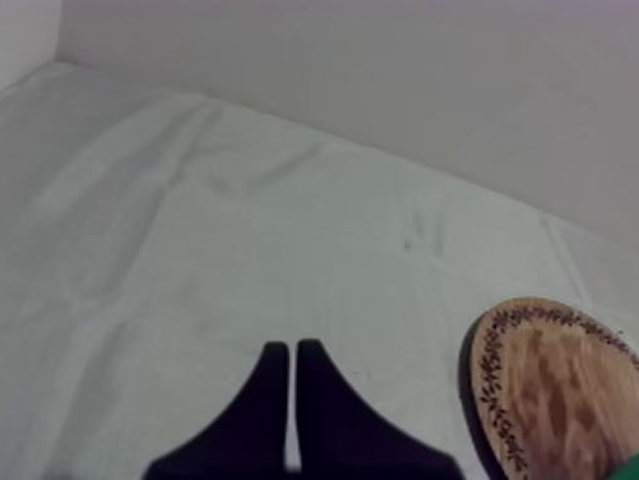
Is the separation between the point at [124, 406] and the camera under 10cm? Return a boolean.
false
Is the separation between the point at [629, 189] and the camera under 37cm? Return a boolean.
false
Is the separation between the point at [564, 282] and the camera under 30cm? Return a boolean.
false
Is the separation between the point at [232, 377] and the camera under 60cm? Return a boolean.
true
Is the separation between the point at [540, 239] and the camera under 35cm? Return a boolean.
false
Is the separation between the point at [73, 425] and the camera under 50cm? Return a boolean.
true
